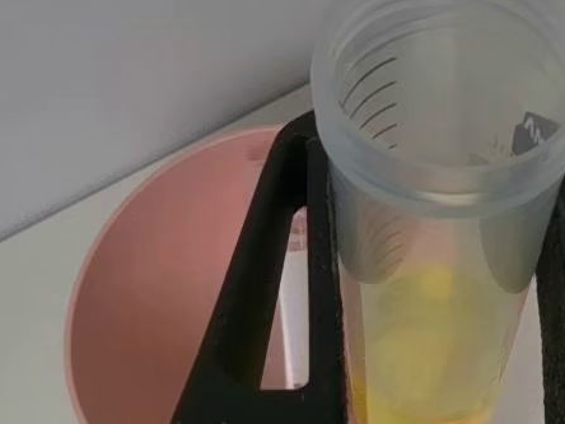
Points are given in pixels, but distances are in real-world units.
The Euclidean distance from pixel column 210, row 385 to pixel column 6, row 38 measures 29.4 centimetres.
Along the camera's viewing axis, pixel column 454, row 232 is 10.2 centimetres out.
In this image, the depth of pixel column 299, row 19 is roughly 39.4 centimetres.
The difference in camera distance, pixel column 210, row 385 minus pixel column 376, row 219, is -2.3 centimetres.
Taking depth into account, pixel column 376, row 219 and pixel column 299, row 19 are 30.4 centimetres apart.
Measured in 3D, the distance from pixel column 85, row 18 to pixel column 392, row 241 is 27.3 centimetres.
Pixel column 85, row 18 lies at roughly 34.8 centimetres from the camera.
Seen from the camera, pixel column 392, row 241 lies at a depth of 10.7 centimetres.
